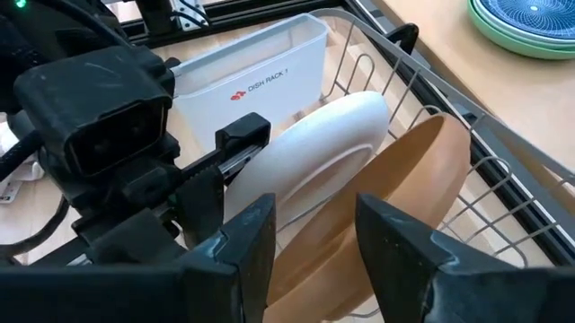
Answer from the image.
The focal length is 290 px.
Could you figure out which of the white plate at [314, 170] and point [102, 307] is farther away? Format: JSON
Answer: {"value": "white plate at [314, 170]"}
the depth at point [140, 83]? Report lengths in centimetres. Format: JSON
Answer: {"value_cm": 13.4}
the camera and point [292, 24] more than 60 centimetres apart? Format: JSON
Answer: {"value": false}
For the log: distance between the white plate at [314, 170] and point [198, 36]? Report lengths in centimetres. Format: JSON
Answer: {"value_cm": 46.8}
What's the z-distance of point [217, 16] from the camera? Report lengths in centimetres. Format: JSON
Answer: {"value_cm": 58.6}
